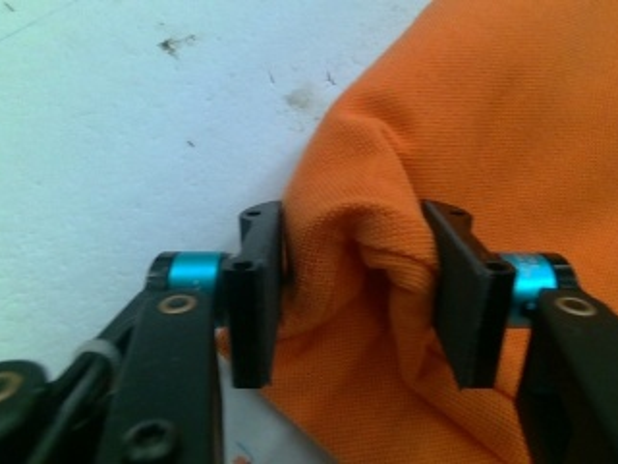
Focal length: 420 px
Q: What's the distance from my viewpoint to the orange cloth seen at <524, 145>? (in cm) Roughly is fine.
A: 12
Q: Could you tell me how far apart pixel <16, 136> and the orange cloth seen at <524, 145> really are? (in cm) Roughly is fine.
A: 15
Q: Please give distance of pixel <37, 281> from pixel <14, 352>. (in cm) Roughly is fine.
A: 2
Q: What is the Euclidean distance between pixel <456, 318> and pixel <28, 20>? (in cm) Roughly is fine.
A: 17
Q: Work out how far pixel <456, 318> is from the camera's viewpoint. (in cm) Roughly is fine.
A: 8
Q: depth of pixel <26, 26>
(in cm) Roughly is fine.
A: 15
